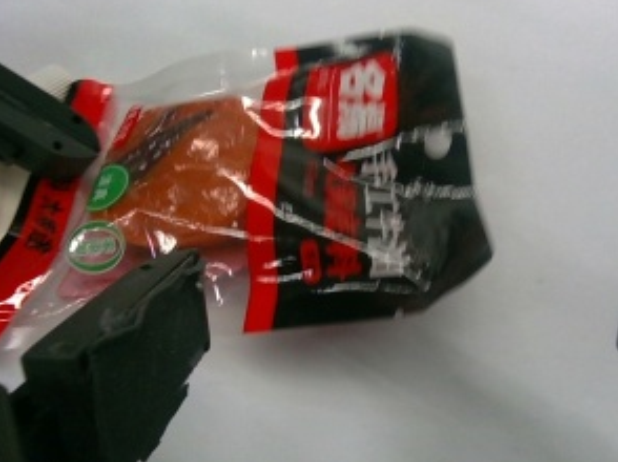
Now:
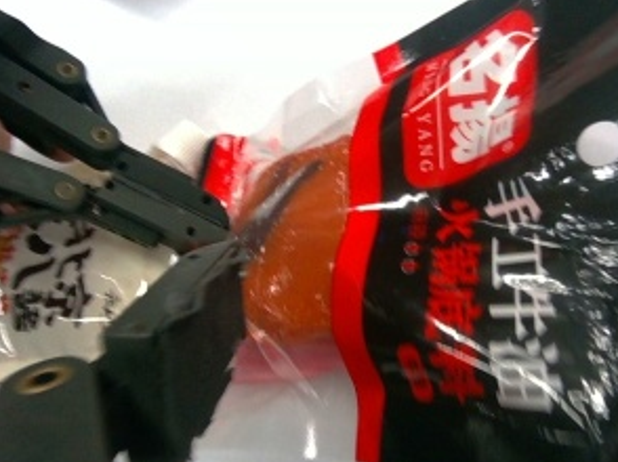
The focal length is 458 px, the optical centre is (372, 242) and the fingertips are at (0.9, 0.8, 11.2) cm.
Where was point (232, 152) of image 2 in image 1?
[100, 97]
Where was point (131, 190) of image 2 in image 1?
out of view
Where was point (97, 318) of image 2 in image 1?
out of view
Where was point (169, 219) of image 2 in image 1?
[32, 130]
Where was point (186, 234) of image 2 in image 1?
[51, 147]
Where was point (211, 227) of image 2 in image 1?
[80, 146]
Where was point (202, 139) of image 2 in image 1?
[67, 81]
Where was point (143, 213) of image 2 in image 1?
[3, 117]
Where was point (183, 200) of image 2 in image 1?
[51, 115]
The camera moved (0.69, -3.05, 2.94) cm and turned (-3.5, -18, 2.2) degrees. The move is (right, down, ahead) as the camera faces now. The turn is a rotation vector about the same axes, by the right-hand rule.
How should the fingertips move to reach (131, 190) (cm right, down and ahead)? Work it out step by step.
Match in image 1: out of view, so can't triangulate
Estimated depth ≈ 13.9 cm
Right of the camera = (x - centre x) * depth / focal length = (131 - 372) * 13.9 / 458 = -7.3 cm
Down from the camera = (y - centre y) * depth / focal length = (190 - 242) * 13.9 / 458 = -1.6 cm
From the fingertips = (right, down, depth) - fingertips = (-7.3, -1.6, 13.9) - (0.9, 0.8, 11.2) = (-8.2, -2.4, 2.7) cm
Between the fingers? no
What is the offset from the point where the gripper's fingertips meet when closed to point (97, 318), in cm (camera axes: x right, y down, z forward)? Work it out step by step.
Match in image 1: out of view, so can't triangulate
Estimated depth ≈ 15.4 cm
Right of the camera = (x - centre x) * depth / focal length = (97 - 372) * 15.4 / 458 = -9.2 cm
Down from the camera = (y - centre y) * depth / focal length = (318 - 242) * 15.4 / 458 = 2.6 cm
From the fingertips = (right, down, depth) - fingertips = (-9.2, 2.6, 15.4) - (0.9, 0.8, 11.2) = (-10.1, 1.8, 4.2) cm
Between the fingers? no
